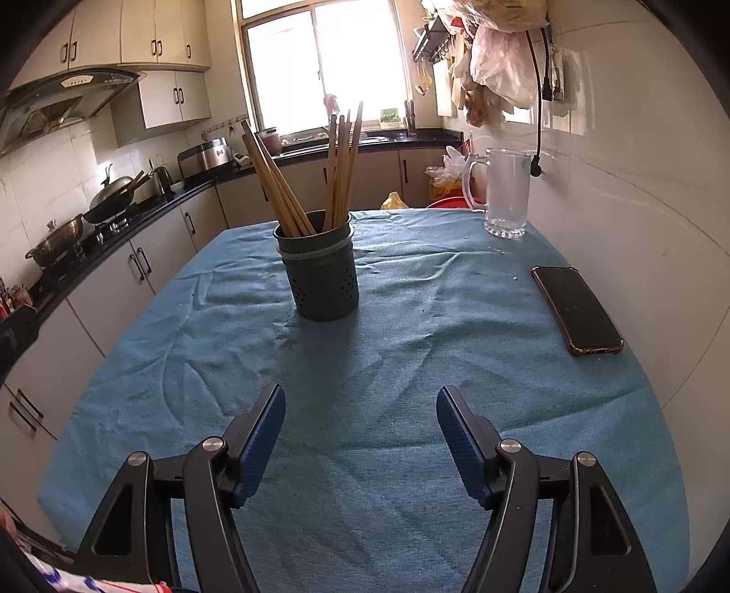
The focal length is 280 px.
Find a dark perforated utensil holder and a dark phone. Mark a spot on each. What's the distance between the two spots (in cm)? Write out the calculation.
Dark perforated utensil holder: pixel (318, 262), depth ≈ 26.3 cm
Dark phone: pixel (586, 326), depth ≈ 23.7 cm
Gap across the image ≈ 29.9 cm
Depth gap = 26.3 − 23.7 = 2.6 cm
Total distance = √(gap across the image² + depth gap²) = √(29.9² + 2.6²) = 30.0 cm
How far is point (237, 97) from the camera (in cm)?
146.6
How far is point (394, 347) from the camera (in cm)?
26.9
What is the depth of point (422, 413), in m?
0.21
